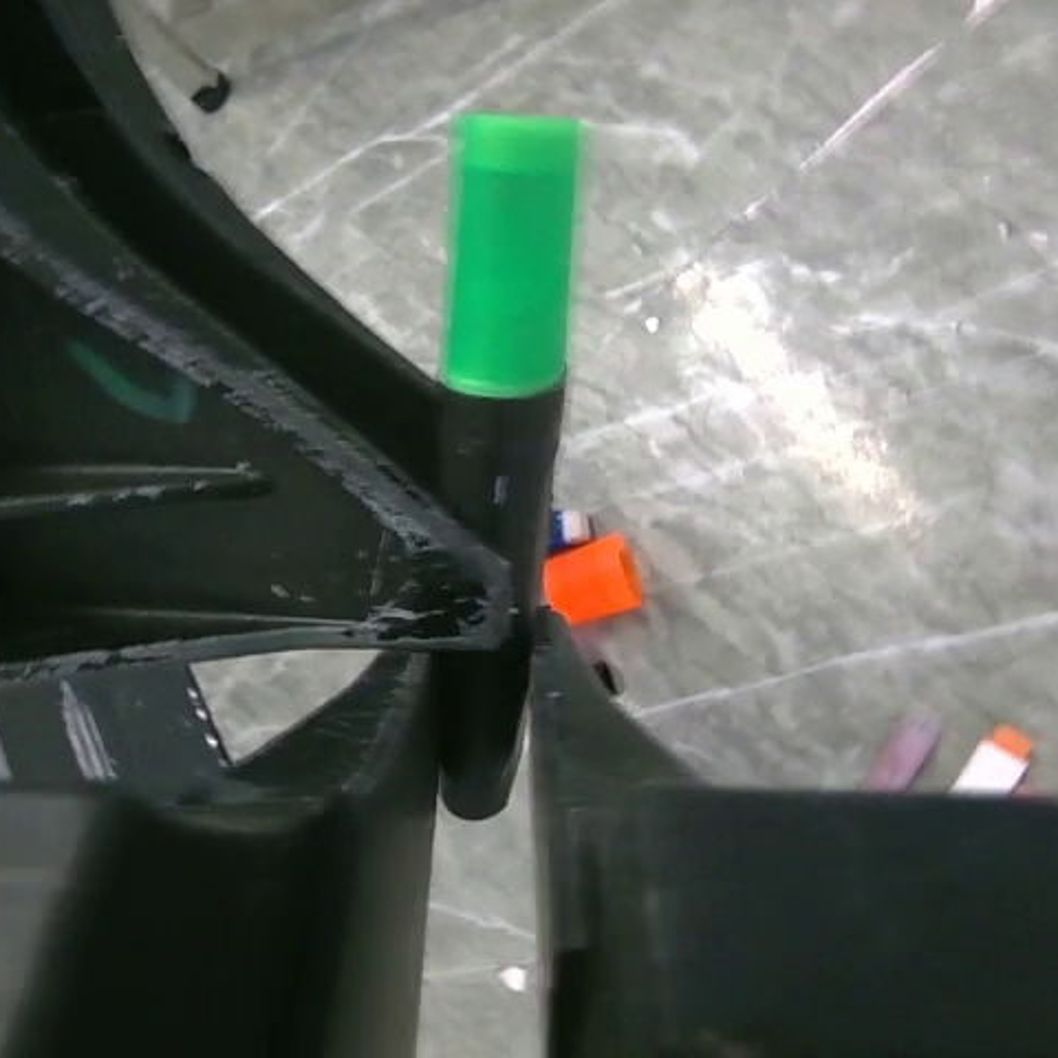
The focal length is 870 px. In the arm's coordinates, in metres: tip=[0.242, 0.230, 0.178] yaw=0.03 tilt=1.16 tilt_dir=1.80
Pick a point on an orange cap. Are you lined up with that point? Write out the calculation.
Orange cap: pixel (591, 583)
Where the gripper would land if lowered straight down: (485, 631)
Offset right in the picture ≈ -0.038 m, after correcting for the viewing angle (in raw pixels, the point is right of the landing spot)
Offset up in the picture ≈ 0.036 m
Picture right, in the arm's axes = (cos(yaw), sin(yaw)) = (cos(0.03), sin(0.03)) = (1.000, 0.030)
Picture up, in the arm's axes = (-sin(yaw), cos(yaw)) = (-0.030, 1.000)
Move = offset right * picture right + offset up * picture up = -0.038 * (1.000, 0.030) + 0.036 * (-0.030, 1.000) = (-0.039, 0.035) m
New position = tip + move = (0.242, 0.230) + (-0.039, 0.035) = (0.203, 0.265) m
Length of the move = sqrt((-0.039)^2 + 0.035^2) = 0.052 m
Lined up (within 0.02 m)? 0.052 >= 0.02, so no
